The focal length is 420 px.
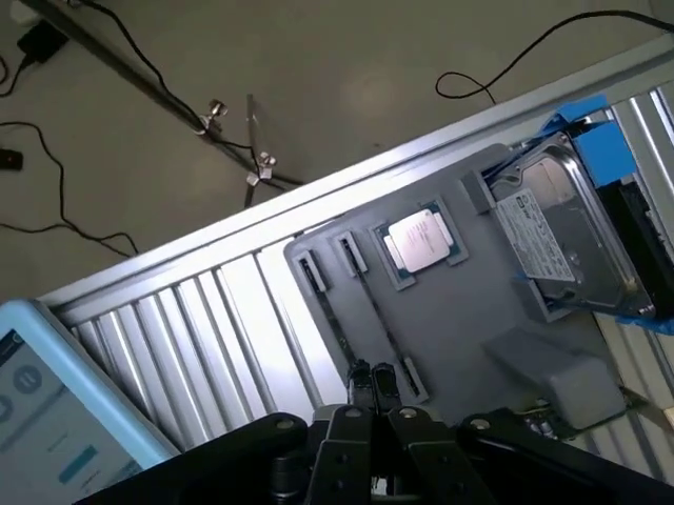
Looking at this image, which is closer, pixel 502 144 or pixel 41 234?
pixel 502 144

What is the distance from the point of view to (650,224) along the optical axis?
0.19 meters

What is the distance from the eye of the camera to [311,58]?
1.24 meters

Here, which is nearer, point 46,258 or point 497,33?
point 497,33

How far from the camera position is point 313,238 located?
0.35 m

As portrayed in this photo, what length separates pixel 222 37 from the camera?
1.27 meters

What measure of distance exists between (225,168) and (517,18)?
0.97 meters

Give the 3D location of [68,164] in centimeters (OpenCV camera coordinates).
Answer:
(-84.5, -29.3, 129.8)

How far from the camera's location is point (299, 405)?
354 millimetres

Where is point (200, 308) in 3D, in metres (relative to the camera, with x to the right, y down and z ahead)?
(-0.119, 0.045, 0.362)

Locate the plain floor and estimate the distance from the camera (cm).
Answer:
[369, 73], 123.1 cm

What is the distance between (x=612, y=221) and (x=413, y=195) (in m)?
0.17

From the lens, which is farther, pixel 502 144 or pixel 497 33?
pixel 497 33

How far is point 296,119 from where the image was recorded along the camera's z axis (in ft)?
4.06

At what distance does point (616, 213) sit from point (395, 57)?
1.19m

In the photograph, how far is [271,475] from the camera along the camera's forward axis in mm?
96

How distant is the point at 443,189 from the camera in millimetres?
342

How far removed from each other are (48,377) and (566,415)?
36.5 cm
